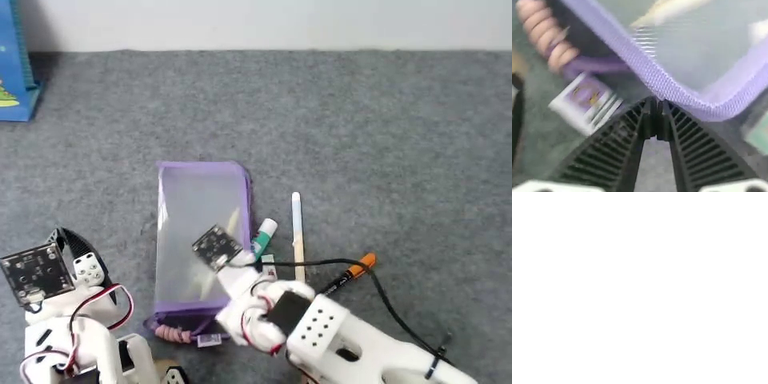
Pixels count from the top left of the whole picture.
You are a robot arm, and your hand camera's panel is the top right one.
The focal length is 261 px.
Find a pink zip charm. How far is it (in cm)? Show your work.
Pixel: (542, 34)
Edge pixels: (531, 43), (558, 24)
Span in pixels = √((558 − 531)² + (43 − 24)²) = 33 px
Real span ≈ 2.0 cm
Depth = focal length × real span / span in pixels = 261 × 2.0 / 33 = 15.8 cm
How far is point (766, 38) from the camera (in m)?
0.150
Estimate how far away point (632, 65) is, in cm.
14.5
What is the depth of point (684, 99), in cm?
13.5
